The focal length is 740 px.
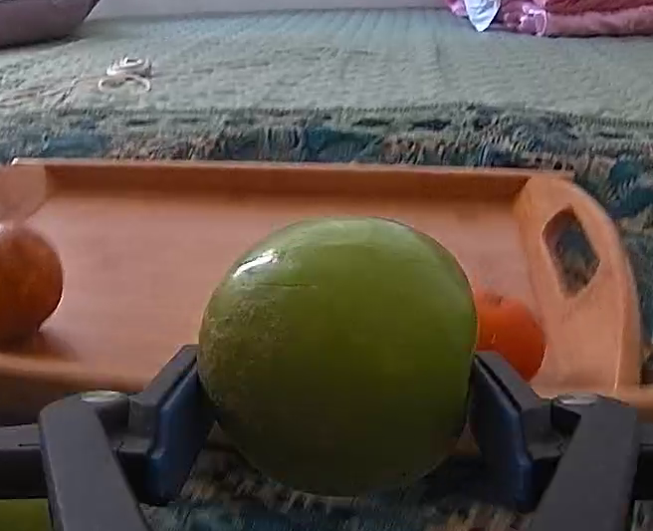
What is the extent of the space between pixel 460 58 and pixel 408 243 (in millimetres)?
1002

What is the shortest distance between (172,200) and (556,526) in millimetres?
423

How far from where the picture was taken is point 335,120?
684mm

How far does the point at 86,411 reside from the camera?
95 mm

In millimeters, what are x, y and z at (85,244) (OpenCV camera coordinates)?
(-136, -10, 405)

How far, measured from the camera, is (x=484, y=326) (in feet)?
0.84

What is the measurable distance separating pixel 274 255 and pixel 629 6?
1346 millimetres

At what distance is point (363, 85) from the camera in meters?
0.88

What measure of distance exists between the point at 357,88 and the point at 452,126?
244 mm

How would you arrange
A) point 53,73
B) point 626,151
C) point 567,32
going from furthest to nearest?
point 567,32 > point 53,73 > point 626,151

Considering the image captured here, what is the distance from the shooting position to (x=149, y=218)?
17.33 inches

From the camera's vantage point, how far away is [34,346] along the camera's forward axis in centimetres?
30.7

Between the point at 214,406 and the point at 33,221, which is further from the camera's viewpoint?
the point at 33,221

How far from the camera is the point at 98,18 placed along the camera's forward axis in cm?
175.8

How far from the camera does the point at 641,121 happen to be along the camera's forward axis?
65.8 centimetres

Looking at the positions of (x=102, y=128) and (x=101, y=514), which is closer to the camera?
(x=101, y=514)

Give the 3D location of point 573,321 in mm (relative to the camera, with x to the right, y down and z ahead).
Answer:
(102, 24, 296)

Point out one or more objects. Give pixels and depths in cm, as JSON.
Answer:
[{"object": "green apple", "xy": [335, 353], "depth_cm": 11.5}]
